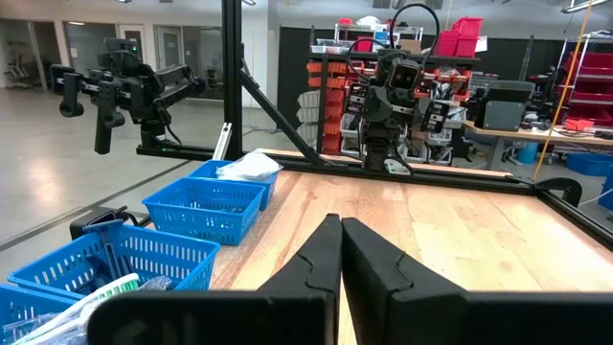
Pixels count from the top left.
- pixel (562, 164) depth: 3362 millimetres
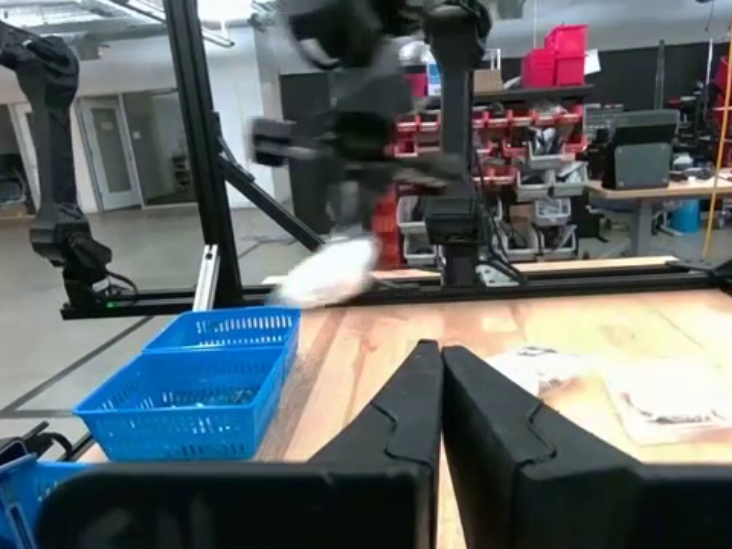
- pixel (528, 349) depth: 549 millimetres
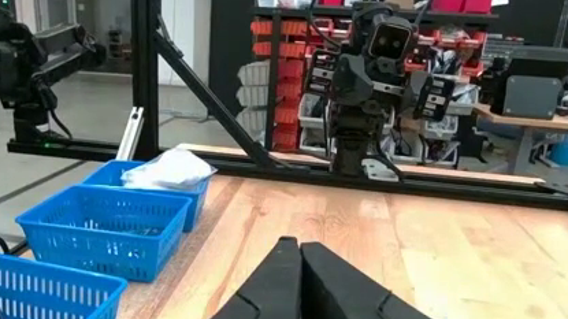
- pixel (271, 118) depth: 2826 millimetres
